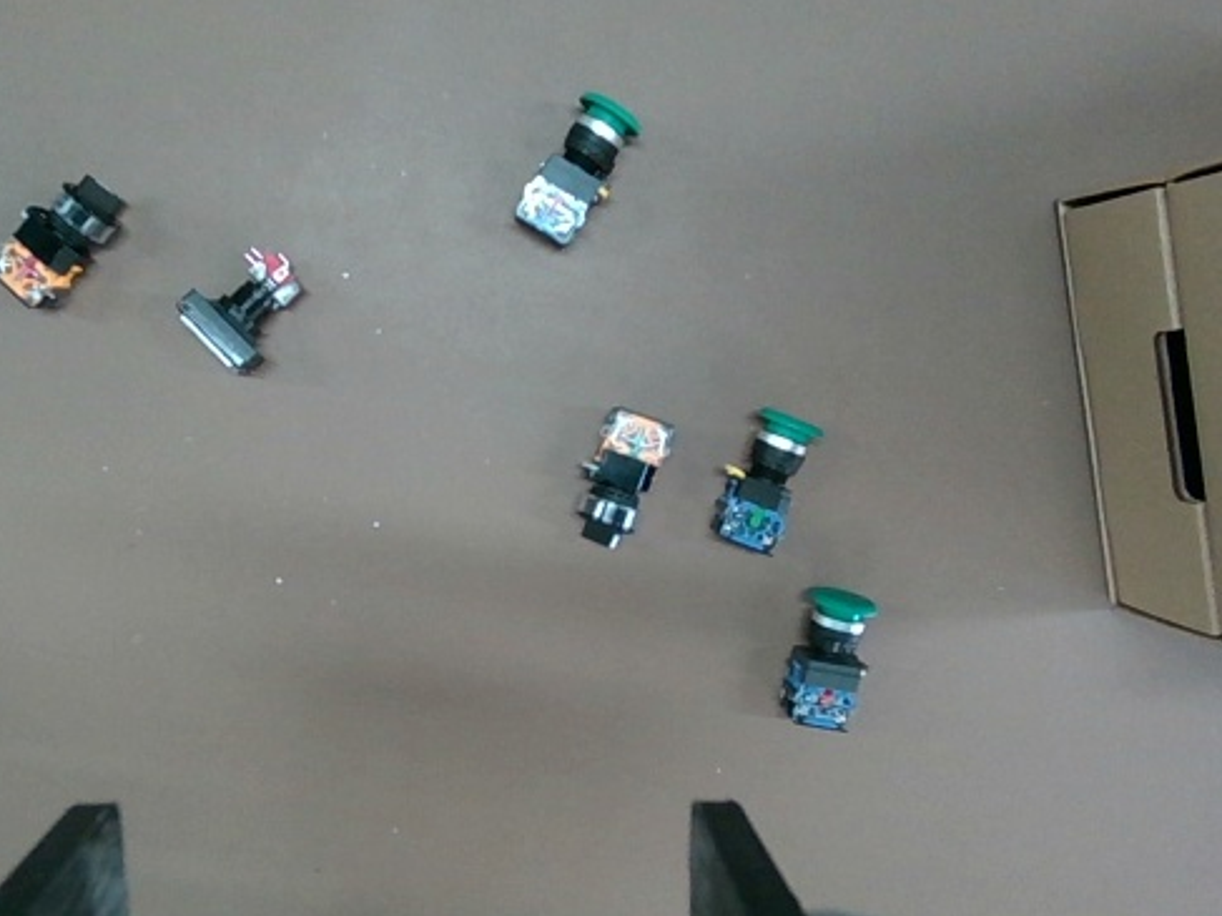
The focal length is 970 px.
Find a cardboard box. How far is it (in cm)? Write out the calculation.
Pixel: (1163, 257)
Edge pixels: (1163, 184), (1163, 618)
Apparent size = 618 - 184 = 434 px
Physical size ≈ 23.2 cm
Distance = focal length × physical size / apparent size = 970 × 23.2 / 434 = 51.9 cm
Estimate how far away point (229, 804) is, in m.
0.597
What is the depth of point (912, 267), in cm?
55.5
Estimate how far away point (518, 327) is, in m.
0.561
